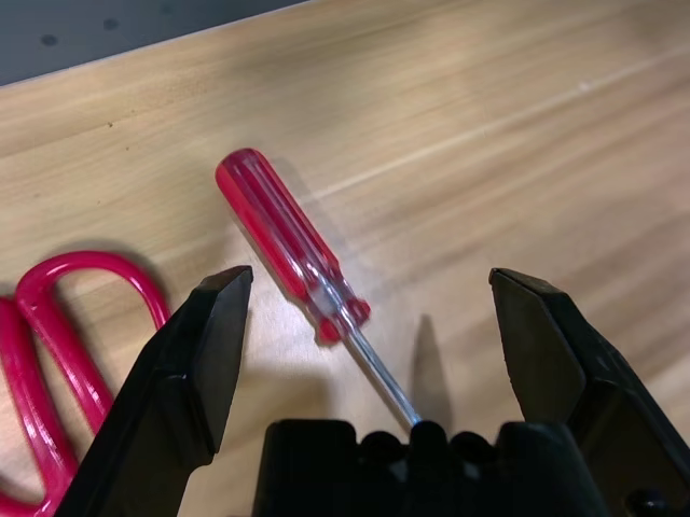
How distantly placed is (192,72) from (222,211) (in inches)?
2.79

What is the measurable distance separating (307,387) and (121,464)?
0.108m

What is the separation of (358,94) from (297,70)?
3.2 centimetres

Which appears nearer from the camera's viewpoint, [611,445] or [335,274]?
[611,445]

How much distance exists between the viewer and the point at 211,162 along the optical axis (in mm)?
186

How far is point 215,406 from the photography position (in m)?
0.089

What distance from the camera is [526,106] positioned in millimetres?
212

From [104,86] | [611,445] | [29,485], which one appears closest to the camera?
[611,445]

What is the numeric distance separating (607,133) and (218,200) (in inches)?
7.72

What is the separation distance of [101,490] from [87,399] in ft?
0.366

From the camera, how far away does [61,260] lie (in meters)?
0.162

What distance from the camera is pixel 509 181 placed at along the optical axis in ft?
0.655

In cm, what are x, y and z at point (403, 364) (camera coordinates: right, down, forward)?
(2.6, 4.3, 17.2)

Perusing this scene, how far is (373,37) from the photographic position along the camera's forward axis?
8.37 inches

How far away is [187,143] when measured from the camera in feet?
0.613

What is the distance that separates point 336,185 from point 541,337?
117mm

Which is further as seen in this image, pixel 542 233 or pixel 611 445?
pixel 542 233

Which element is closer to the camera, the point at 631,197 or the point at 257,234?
the point at 257,234

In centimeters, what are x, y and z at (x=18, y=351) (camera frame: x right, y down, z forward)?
(-11.7, 3.4, 15.2)

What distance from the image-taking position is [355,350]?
17.2cm

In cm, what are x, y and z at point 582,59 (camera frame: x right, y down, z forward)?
(13.0, -10.7, 22.4)

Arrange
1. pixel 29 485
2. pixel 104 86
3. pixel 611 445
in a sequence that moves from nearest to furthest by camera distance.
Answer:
1. pixel 611 445
2. pixel 29 485
3. pixel 104 86

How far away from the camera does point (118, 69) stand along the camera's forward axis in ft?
0.629
